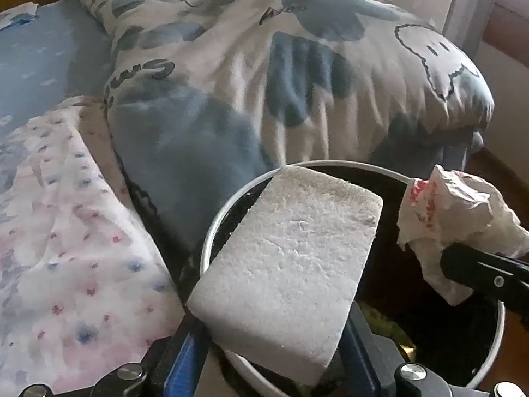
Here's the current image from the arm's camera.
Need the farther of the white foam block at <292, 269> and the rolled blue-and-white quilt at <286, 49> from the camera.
the rolled blue-and-white quilt
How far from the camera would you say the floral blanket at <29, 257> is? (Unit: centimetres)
approximately 19.7 cm
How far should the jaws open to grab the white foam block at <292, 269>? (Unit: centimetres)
approximately 4.6 cm
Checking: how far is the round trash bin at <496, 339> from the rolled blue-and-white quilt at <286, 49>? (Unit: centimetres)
approximately 37.2 cm
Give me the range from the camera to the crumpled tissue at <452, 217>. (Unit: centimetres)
approximately 14.2 cm
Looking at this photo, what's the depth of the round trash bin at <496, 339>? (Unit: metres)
approximately 0.161 m
